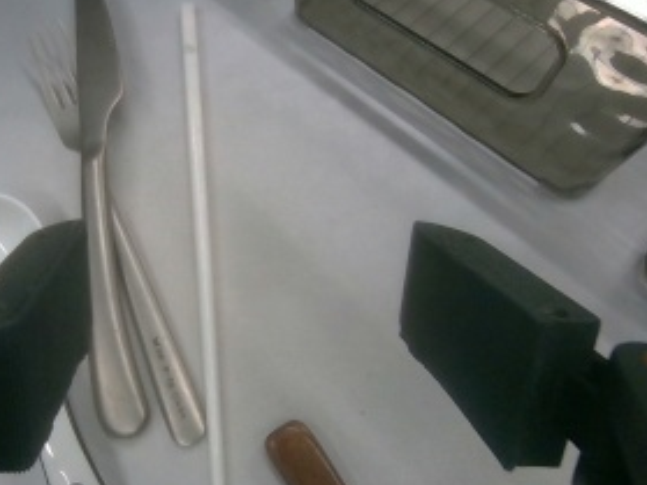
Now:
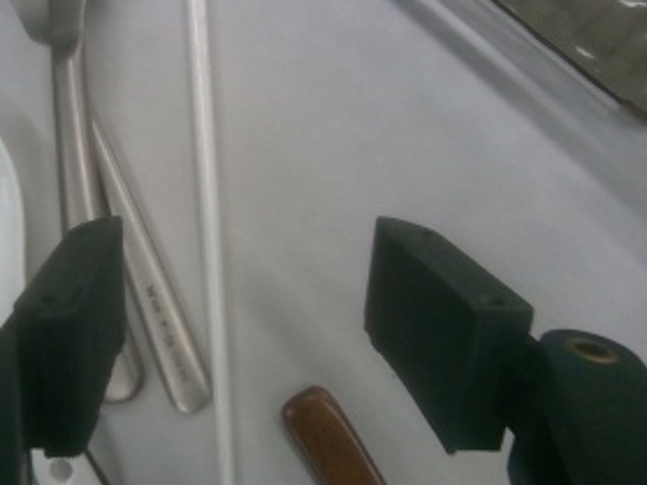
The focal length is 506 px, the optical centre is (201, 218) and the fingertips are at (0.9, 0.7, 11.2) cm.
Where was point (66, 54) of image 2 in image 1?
[92, 156]
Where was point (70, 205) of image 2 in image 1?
[91, 273]
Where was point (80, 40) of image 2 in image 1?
[103, 146]
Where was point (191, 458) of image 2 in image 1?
out of view
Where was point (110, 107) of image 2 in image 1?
[125, 197]
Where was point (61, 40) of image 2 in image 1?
[89, 147]
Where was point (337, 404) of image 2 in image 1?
[313, 436]
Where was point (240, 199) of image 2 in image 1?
[230, 267]
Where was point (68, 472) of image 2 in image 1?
out of view
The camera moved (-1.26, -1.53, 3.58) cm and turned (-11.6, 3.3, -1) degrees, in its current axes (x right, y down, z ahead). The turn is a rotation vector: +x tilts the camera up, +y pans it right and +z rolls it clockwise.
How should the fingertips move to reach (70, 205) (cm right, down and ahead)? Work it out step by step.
Same point in image 1: (91, 273)
Lens distortion: small
With the camera's turn undone = (91, 273) rotated by (11.6, -3.3, 1) degrees = (60, 168)
Disparity in y = 168 − 205 = -37 px
Pixels from centre = 168 − 218 = -50 px
Depth = (focal length × move down − pixels from centre × move ahead) / disparity = (506 × (-1.53) − (-50) × 3.58) / (-37) = (-774.18 − (-179)) / (-37) = -595.18 / (-37) = 16.1 cm
Right of the camera = (x − centre x) × depth / focal length = (70 − 201) × 16.1 / 506 = -4.2 cm
Down from the camera = (y − centre y) × depth / focal length = (205 − 218) × 16.1 / 506 = -0.4 cm
Offset = (right, down, depth) − fingertips = (-4.2, -0.4, 16.1) − (0.9, 0.7, 11.2) = (-5.1, -1.1, 4.9) cm
Would the fingertips close on that exact spot? no
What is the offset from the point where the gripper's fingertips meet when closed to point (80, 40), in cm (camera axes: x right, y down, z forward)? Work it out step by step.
Same point in image 1: (103, 146)
Lens distortion: small, but there's too little parallax to triangulate reliably
Depth ≈ 16.4 cm
Right of the camera = (x − centre x) × depth / focal length = (80 − 201) × 16.4 / 506 = -3.9 cm
Down from the camera = (y − centre y) × depth / focal length = (40 − 218) × 16.4 / 506 = -5.8 cm
Offset = (right, down, depth) − fingertips = (-3.9, -5.8, 16.4) − (0.9, 0.7, 11.2) = (-4.8, -6.5, 5.2) cm
Would the fingertips close on that exact spot? no
